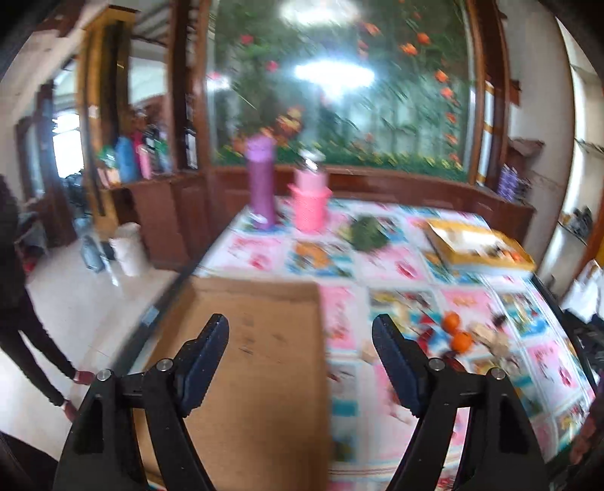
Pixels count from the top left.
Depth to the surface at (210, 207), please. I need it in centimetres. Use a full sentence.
From where the picture was taken, the surface at (210, 207) is about 153.9 centimetres away.
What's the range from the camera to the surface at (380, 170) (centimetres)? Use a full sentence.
The estimated depth of the surface at (380, 170) from the camera is 125.8 centimetres.
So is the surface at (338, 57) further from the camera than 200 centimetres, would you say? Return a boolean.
False
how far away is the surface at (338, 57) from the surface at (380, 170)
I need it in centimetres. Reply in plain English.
Straight-line distance, the surface at (380, 170) to the surface at (338, 57): 74.7 centimetres.
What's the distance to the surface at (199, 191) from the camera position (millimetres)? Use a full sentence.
The surface at (199, 191) is at a depth of 1431 millimetres.
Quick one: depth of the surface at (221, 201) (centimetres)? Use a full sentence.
The z-distance from the camera to the surface at (221, 201) is 149.3 centimetres.
